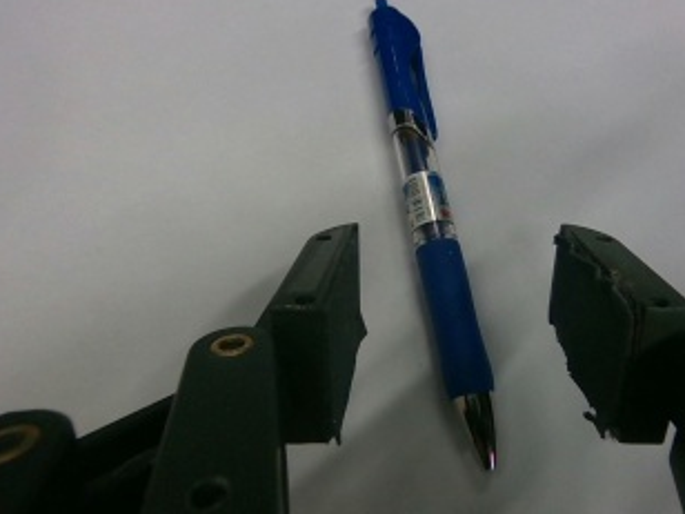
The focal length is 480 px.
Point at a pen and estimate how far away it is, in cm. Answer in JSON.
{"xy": [394, 36], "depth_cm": 15.3}
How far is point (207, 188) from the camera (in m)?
0.13
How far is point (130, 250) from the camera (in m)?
0.12
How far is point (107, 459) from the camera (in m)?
0.06
